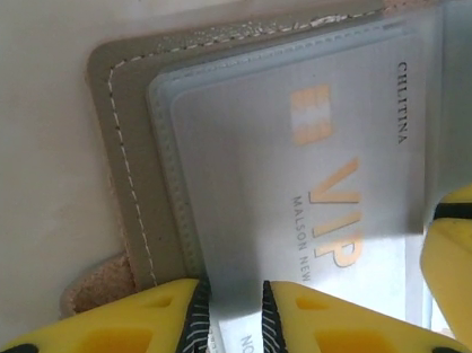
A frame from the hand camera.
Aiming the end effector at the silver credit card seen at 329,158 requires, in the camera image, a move up.
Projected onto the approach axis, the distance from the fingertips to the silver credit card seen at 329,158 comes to 0.013 m.
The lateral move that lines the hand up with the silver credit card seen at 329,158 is 0.020 m right.
